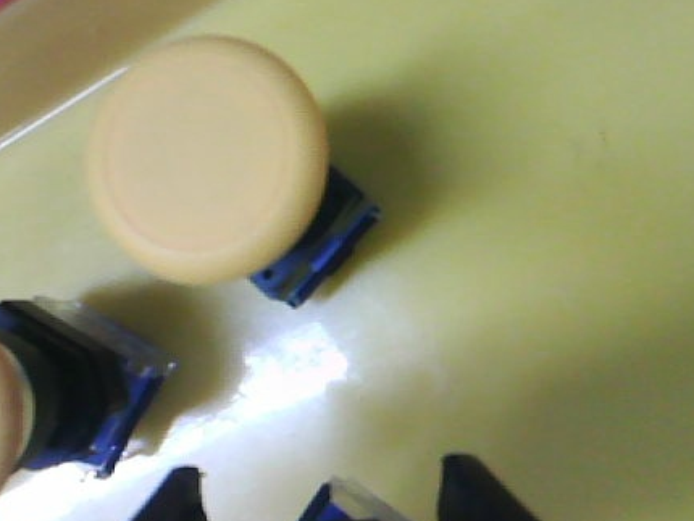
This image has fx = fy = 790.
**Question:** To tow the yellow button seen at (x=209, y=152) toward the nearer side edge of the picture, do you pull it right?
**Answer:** no

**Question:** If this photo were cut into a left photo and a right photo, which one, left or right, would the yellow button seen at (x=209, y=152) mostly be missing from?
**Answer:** right

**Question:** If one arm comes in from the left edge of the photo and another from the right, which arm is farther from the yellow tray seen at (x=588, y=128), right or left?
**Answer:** left

